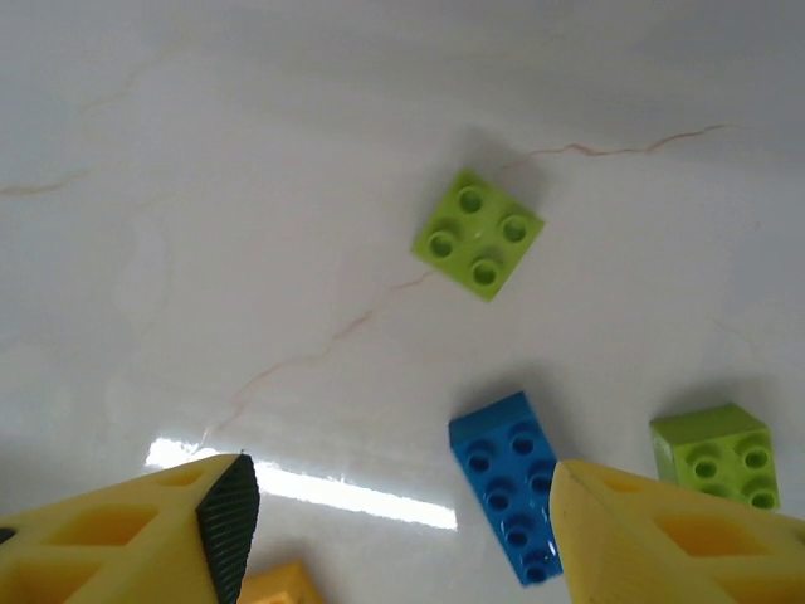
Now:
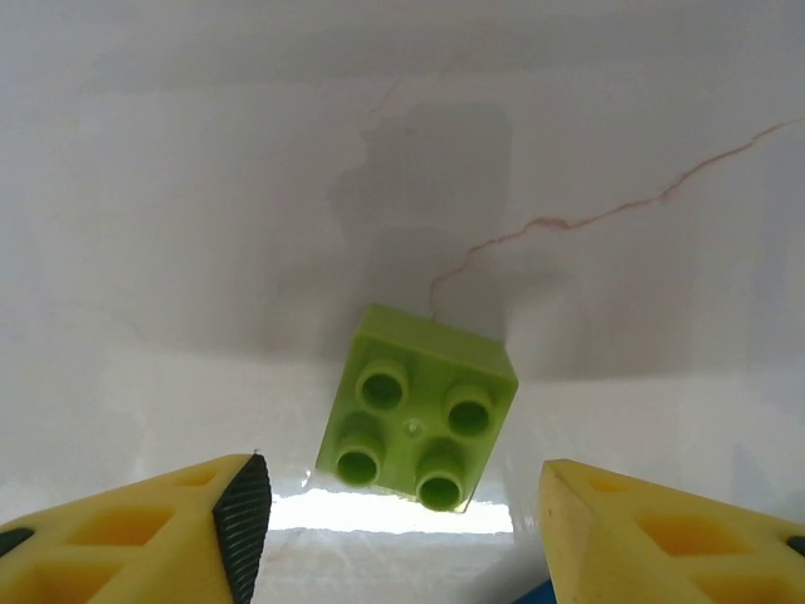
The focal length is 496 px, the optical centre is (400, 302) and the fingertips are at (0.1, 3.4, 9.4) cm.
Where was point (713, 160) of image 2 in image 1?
[681, 136]
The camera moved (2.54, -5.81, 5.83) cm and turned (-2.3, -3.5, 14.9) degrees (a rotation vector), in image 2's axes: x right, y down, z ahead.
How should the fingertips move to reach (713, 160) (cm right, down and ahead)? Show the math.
Match in image 1: (681, 136)
Lens distortion: small
Corrected for the turn = (681, 136) rotated by (2.3, 3.5, -14.9) degrees = (669, 33)
Shift in y = 33 - 160 = -127 px
Pixels from centre = 33 - 302 = -269 px
Depth = (focal length * move down - pixels from centre * move ahead) / shift = (496 * (-5.81) - (-269) * 5.83) / (-127) = (-2881.76 - (-1568.27)) / (-127) = -1313.49 / (-127) = 10.3 cm
Right of the camera = (x - centre x) * depth / focal length = (713 - 400) * 10.3 / 496 = 6.5 cm
Down from the camera = (y - centre y) * depth / focal length = (160 - 302) * 10.3 / 496 = -2.9 cm
From the fingertips = (right, down, depth) - fingertips = (6.5, -2.9, 10.3) - (0.1, 3.4, 9.4) = (6.4, -6.3, 0.9) cm
Between the fingers? no
